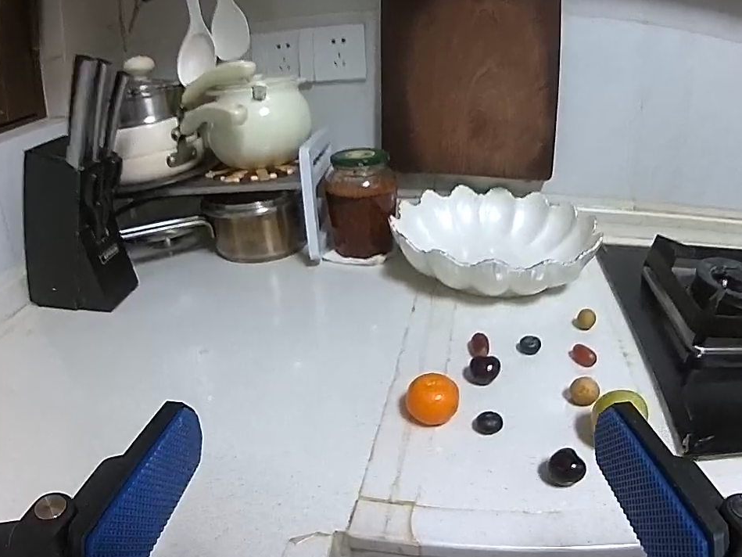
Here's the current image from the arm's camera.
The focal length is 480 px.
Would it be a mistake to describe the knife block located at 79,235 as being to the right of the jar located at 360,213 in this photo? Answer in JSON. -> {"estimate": "yes"}
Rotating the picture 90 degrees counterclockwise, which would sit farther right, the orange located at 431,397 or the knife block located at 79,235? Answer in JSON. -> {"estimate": "the orange"}
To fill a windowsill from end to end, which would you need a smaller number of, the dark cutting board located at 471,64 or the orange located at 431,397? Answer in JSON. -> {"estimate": "the dark cutting board"}
